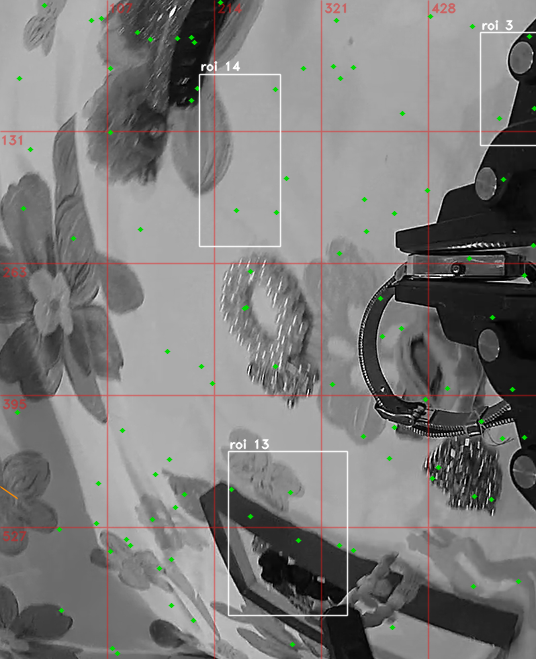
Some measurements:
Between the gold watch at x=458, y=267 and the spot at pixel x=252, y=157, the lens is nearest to the gold watch at x=458, y=267.
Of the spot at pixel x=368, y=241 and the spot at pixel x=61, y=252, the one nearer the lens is the spot at pixel x=368, y=241.
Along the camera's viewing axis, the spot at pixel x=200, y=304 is 27.1 cm out.
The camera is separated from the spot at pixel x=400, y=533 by 23.8 cm.
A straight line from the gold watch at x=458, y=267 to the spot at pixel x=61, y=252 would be 39.0 cm long.
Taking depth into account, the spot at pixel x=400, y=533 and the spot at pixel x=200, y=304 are 20.1 cm apart.
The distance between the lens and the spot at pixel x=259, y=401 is 27.0 cm.
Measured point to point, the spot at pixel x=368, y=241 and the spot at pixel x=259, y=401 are 13.7 cm apart.
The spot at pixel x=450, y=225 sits 8.8 cm from the camera.
